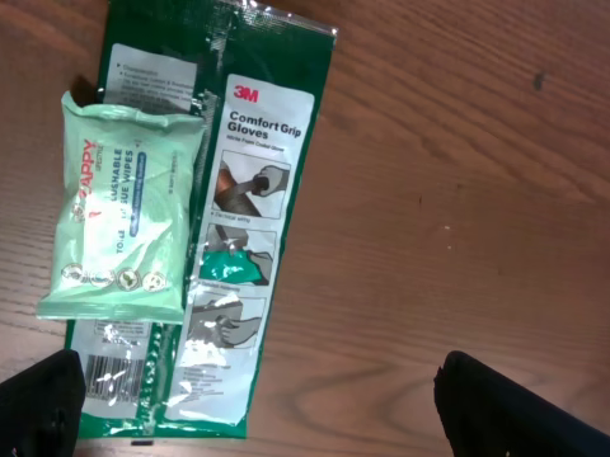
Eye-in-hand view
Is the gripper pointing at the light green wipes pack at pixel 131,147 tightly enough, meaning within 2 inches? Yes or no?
No.
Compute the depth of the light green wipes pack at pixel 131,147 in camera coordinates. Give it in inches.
~8.8 inches.
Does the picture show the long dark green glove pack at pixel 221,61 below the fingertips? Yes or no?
No.
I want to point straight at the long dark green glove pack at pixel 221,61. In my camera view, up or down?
Up.
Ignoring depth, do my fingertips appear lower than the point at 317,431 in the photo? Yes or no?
No.
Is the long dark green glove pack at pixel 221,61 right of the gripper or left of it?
Left.
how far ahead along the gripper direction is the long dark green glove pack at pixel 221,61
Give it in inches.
~7.8 inches.
